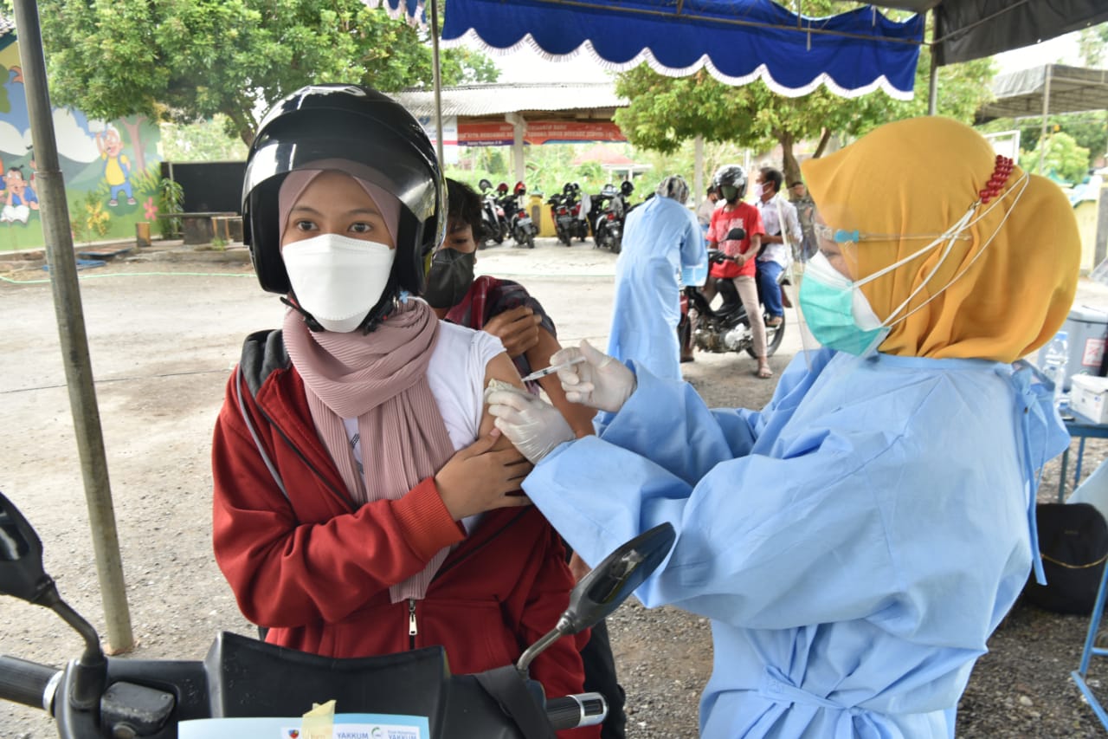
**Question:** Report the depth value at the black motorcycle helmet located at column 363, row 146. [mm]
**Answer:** 1385 millimetres

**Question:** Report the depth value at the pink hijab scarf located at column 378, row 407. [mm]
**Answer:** 1424 millimetres

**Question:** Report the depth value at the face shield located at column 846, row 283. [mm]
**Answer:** 1459 millimetres

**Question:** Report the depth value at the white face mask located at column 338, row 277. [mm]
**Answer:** 1398 millimetres

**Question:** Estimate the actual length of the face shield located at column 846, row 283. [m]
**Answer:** 0.377 metres

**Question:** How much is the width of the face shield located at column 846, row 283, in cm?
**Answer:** 20.6 centimetres

